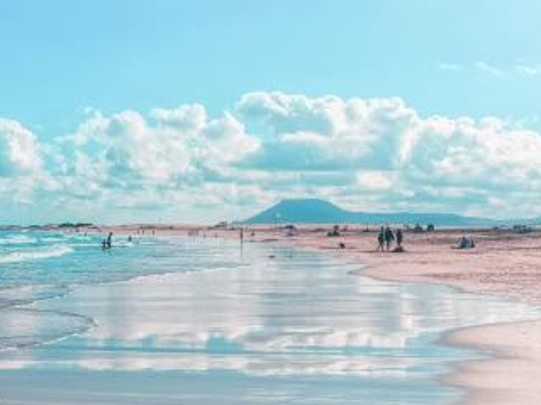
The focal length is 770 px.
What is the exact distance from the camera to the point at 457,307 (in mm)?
21484

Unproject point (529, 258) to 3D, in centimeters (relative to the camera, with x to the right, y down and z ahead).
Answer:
(1467, 334, 4787)

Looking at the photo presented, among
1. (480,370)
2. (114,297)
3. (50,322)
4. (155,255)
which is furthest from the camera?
(155,255)

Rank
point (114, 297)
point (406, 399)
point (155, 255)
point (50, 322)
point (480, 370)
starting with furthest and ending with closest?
point (155, 255) → point (114, 297) → point (50, 322) → point (480, 370) → point (406, 399)

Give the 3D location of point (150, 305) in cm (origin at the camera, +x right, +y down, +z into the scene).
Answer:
(-340, 293, 2142)

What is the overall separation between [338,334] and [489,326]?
3436 mm

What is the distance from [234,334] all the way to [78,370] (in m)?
4.68

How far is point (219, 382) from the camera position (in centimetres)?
1067

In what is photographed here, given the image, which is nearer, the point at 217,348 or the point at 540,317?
the point at 217,348

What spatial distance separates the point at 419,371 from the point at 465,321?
22.3ft

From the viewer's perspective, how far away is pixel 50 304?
2206 centimetres

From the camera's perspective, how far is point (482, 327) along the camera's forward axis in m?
16.8

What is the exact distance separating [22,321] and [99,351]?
5.34 meters

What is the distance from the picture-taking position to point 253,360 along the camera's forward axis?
12538 mm

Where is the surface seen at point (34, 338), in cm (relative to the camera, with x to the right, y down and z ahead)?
(-473, 274, 1494)

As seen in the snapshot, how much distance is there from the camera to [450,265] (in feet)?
144

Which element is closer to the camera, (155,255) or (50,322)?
(50,322)

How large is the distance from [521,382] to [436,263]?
35.5 m

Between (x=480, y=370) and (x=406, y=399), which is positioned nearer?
(x=406, y=399)

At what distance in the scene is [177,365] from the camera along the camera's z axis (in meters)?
12.0

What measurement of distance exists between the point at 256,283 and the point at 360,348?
1694 centimetres

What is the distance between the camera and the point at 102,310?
20.1m

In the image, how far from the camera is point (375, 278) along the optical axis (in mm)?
33926
